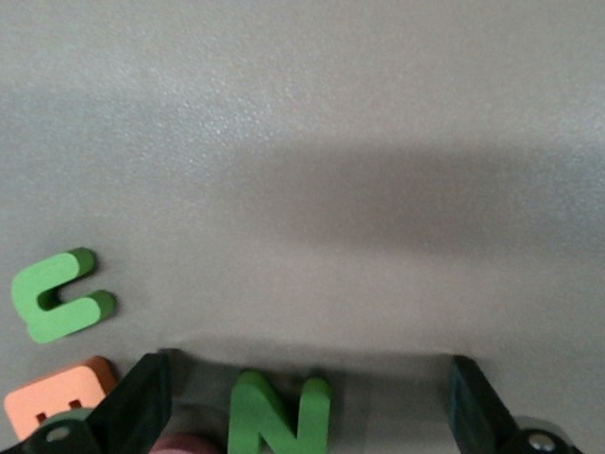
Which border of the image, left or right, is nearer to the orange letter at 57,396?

Left.

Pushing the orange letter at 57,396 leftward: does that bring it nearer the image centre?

No.

